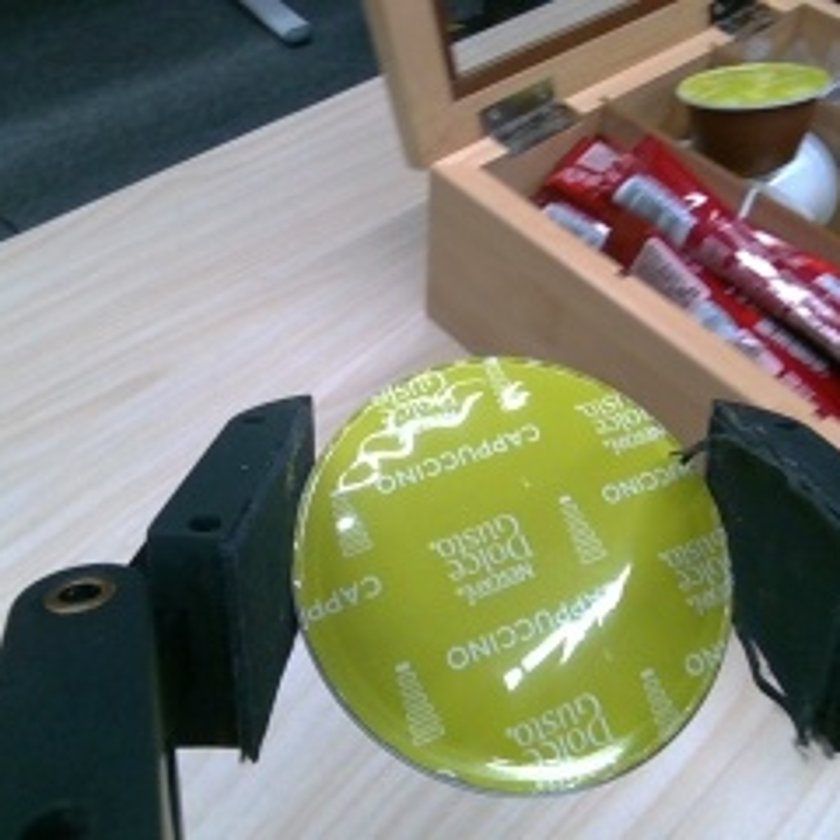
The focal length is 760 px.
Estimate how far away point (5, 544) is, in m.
0.252
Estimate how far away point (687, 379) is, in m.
0.219
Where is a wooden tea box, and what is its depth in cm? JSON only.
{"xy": [568, 75], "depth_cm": 28.8}
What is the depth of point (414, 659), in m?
0.081
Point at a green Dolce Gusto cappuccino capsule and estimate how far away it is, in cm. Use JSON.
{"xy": [512, 568], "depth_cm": 8.5}
